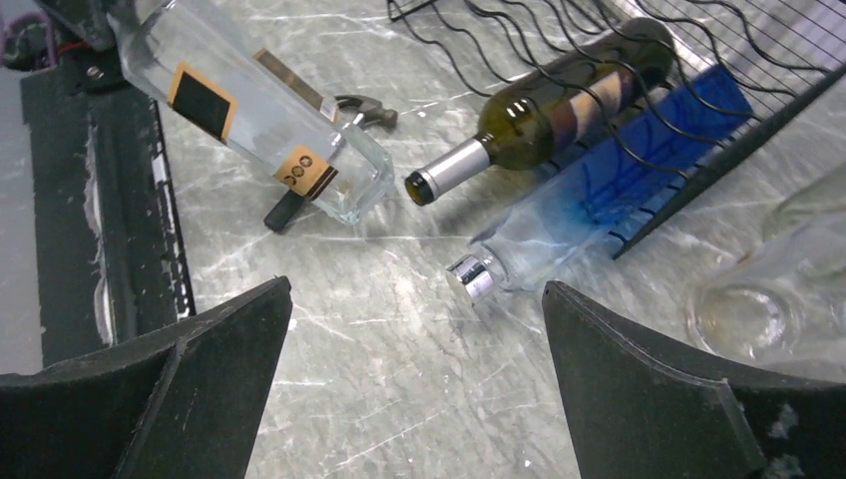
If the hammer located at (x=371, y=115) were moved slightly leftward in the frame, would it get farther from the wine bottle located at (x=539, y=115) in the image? yes
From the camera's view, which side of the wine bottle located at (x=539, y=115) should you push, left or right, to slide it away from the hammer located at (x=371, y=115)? left
